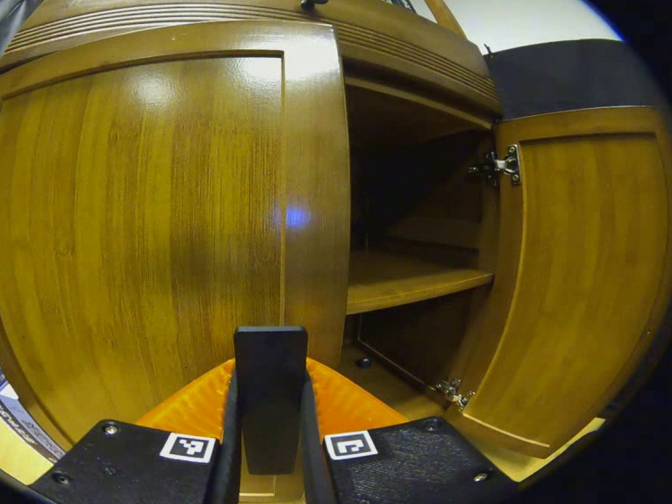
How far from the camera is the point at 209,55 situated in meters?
0.103

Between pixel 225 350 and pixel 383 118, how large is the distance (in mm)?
302

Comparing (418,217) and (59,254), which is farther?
(418,217)

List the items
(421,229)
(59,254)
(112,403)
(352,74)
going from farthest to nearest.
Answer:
1. (421,229)
2. (352,74)
3. (112,403)
4. (59,254)

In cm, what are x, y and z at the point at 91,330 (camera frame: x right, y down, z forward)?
(-14.0, 5.9, 11.8)

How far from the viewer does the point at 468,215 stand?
35.9 centimetres

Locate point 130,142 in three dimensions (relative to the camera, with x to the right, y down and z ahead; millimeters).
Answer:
(-102, -64, 107)

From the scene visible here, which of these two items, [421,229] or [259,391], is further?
[421,229]

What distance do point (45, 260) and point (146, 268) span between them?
0.230 feet

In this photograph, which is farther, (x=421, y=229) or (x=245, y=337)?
(x=421, y=229)

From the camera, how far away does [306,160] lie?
0.129 m

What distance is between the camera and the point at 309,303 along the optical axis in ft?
0.471

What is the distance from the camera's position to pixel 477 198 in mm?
337

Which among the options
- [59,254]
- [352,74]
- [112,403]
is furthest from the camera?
[352,74]

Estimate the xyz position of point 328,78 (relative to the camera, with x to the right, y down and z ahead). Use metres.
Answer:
(0.002, -0.100, 0.121)

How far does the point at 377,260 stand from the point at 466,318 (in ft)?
0.556

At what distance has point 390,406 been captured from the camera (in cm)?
42.4

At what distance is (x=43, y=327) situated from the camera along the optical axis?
103 mm

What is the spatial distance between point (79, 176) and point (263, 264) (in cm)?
11.8

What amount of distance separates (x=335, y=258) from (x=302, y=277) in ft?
0.065

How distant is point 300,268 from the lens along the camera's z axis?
139 mm

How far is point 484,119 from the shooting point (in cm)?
27.6

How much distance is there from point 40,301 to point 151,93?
6.28 inches
